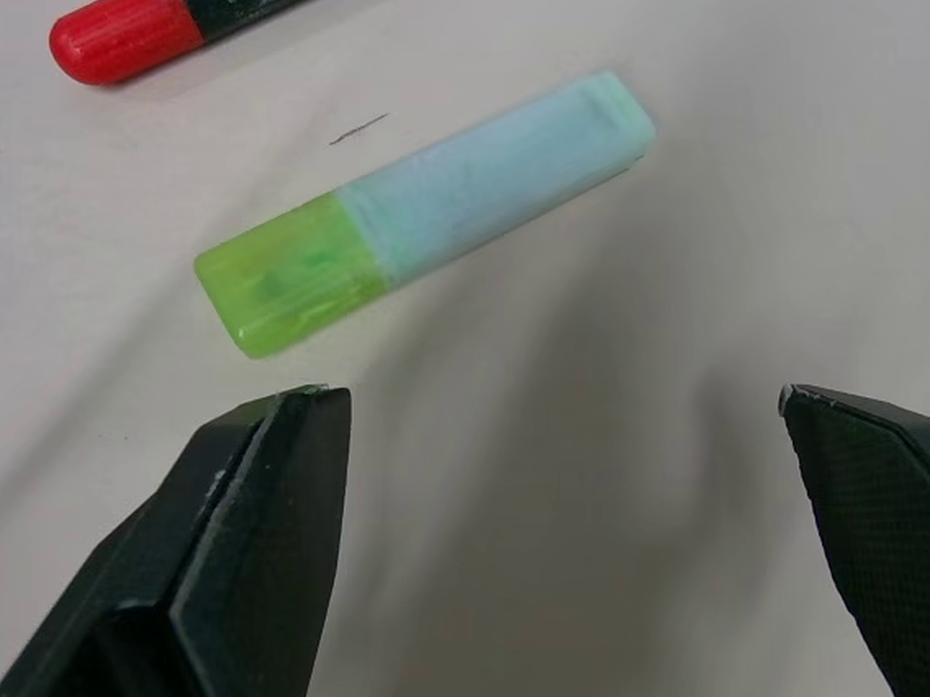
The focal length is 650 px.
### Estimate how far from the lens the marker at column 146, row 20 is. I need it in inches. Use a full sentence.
From where the picture was taken, the marker at column 146, row 20 is about 5.7 in away.

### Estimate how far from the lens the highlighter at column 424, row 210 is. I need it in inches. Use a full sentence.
From where the picture was taken, the highlighter at column 424, row 210 is about 5.3 in away.

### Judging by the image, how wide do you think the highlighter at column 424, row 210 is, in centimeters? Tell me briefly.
The highlighter at column 424, row 210 is roughly 2.4 cm across.

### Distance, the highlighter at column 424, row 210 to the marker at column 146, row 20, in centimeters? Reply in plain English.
Straight-line distance, the highlighter at column 424, row 210 to the marker at column 146, row 20: 8.0 cm.

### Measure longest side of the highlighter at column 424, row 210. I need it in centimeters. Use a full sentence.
Taking its longest dimension, the highlighter at column 424, row 210 measures about 10.4 cm.

